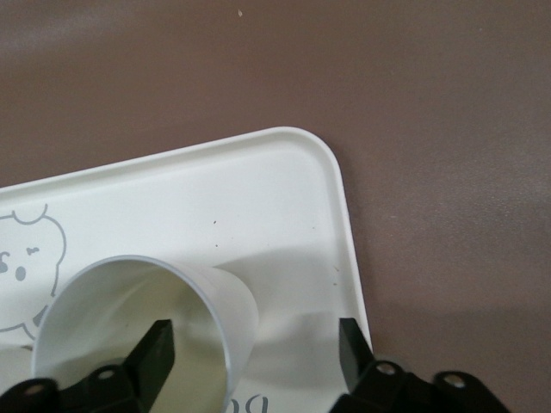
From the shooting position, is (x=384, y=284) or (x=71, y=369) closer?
(x=71, y=369)

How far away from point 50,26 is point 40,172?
0.364 ft

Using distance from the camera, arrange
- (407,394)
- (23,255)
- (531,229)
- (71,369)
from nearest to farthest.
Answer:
(407,394) < (71,369) < (531,229) < (23,255)

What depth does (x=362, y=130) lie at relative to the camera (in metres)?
0.195

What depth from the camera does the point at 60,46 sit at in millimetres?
242

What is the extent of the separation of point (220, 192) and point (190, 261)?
4.6cm

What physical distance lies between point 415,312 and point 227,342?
11.0 cm

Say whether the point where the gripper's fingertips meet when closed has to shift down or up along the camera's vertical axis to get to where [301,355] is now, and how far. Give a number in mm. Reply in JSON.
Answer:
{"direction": "down", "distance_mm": 22}

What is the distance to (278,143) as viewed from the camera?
0.645ft

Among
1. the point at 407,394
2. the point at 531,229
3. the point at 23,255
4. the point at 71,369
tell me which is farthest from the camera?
the point at 23,255

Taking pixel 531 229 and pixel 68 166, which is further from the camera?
pixel 68 166

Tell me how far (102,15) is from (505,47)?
265 millimetres

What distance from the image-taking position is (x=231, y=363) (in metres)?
0.118

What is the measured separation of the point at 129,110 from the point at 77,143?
0.045 m

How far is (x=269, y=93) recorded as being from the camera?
0.684 feet

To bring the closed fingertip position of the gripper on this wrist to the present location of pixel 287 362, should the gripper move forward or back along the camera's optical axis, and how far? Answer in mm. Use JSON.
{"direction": "forward", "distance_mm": 21}

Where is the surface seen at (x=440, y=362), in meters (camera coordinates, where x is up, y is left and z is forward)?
(-0.081, -0.085, 0.173)

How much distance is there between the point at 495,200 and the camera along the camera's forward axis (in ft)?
0.584

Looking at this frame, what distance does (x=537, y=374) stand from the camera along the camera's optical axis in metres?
0.165

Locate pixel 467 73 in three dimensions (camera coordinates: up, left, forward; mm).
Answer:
(77, -108, 188)

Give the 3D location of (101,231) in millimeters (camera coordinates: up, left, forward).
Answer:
(-16, 115, 216)

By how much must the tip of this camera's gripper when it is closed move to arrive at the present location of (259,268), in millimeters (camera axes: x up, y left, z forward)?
(24, 0, 30)

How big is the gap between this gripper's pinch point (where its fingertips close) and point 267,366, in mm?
38

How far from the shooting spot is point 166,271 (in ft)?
0.610

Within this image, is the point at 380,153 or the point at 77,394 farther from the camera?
the point at 380,153

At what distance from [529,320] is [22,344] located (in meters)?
0.303

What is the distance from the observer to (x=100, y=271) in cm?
13.1
